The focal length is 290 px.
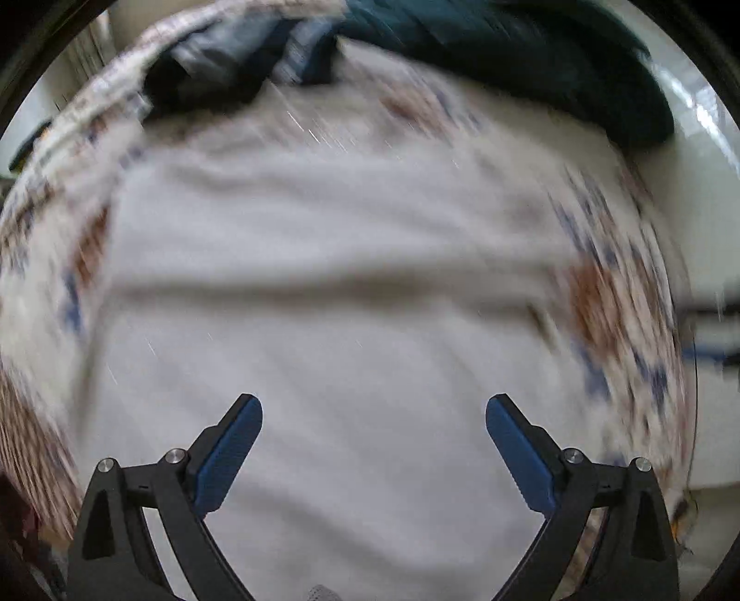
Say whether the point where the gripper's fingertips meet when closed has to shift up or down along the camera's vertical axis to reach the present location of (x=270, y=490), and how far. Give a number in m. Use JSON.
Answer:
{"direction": "down", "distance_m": 0.078}

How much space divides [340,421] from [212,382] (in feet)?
0.287

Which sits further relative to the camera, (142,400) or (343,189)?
(343,189)

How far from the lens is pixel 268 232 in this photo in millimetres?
192

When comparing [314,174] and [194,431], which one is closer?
[194,431]

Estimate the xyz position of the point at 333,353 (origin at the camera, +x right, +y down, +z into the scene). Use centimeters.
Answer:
(-2.4, 2.5, 17.6)

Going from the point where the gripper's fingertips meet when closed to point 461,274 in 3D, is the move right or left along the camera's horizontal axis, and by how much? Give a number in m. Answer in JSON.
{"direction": "right", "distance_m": 0.069}

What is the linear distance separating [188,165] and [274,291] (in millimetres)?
171

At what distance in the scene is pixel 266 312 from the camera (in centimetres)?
17.8

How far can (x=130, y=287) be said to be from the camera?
0.164 m

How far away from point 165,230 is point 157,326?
8.3 centimetres

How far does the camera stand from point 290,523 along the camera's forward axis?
0.140 m

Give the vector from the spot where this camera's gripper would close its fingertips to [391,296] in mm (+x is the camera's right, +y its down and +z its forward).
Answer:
(14, -47, 64)

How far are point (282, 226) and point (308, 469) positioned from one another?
0.169m

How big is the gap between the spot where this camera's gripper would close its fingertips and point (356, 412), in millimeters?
48

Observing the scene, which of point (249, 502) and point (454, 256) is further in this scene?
point (454, 256)

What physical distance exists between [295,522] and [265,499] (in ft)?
0.081

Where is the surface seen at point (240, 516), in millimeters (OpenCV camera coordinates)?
(-86, 133, 135)

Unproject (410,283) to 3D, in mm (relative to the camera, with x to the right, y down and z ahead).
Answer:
(28, -21, 200)

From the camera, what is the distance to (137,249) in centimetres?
17.3

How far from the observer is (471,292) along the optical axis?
0.206 m

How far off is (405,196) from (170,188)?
21.7 centimetres

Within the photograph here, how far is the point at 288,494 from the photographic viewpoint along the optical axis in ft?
0.483

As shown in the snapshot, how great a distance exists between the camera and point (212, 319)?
170 mm

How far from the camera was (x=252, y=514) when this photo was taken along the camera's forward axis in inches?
5.40
